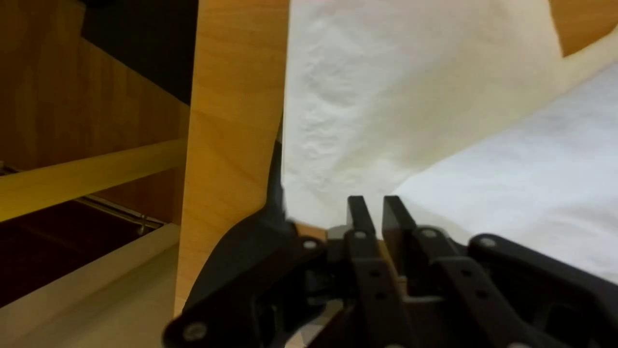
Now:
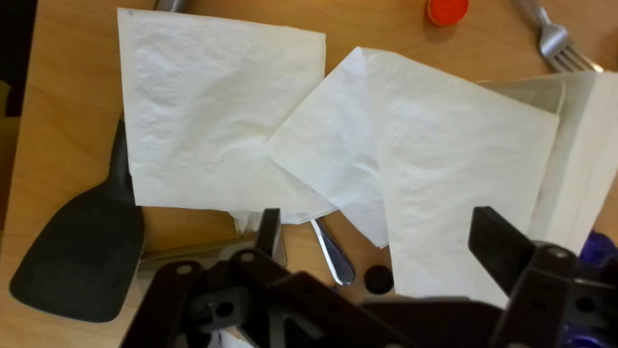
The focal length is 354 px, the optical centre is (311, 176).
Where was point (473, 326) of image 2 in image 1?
on the gripper
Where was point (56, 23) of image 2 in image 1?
[214, 40]
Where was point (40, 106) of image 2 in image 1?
[203, 130]
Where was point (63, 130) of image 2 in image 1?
[224, 153]
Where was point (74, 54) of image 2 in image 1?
[231, 71]
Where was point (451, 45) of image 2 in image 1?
out of view
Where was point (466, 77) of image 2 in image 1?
out of view
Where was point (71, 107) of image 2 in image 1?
[229, 129]
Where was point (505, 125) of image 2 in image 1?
out of view
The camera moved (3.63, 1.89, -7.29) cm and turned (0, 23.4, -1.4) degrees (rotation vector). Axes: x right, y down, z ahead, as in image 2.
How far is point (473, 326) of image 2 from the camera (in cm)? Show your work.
Same point in image 1: it moves with the camera, so can't triangulate
Depth ~ 8.6 cm
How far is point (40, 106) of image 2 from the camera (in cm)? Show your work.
Same point in image 1: (203, 130)
Lens distortion: small
Without the rotation = (203, 130) rotated by (0, -23.4, 1.4) degrees = (12, 113)
Shift in x = 12 - 40 = -28 px
Pixels from centre = 12 - 311 = -299 px
Depth = (focal length * move right - pixels from centre * move ahead) / shift = (354 * 3.63 - (-299) * (-7.29)) / (-28) = (1285.02 - 2179.71) / (-28) = -894.69 / (-28) = 32.0 cm
